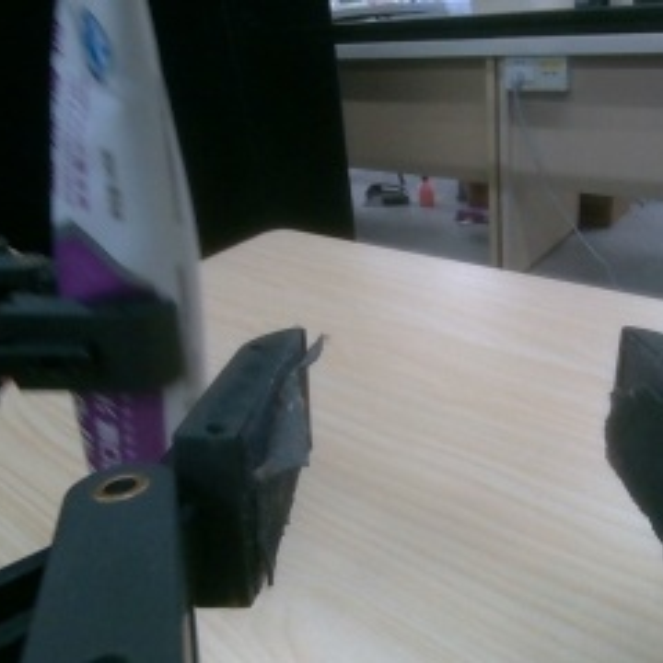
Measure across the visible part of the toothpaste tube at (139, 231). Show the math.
Physical size ≈ 3.4 cm
Opposite edges: (55, 236), (193, 229)
Size in pixels = √((193 − 55)² + (236 − 229)²) = 138 px
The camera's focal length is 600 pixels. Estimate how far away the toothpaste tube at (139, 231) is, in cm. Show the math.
Distance from the camera = focal length × physical size / size in pixels = 600 × 3.4 / 138 = 14.8 cm
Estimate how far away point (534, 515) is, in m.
0.286
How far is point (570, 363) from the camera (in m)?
0.394
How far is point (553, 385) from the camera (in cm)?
37.4
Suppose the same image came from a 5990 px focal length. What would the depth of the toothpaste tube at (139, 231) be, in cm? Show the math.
Distance from the camera = focal length × physical size / size in pixels = 5990 × 3.4 / 138 = 147.6 cm
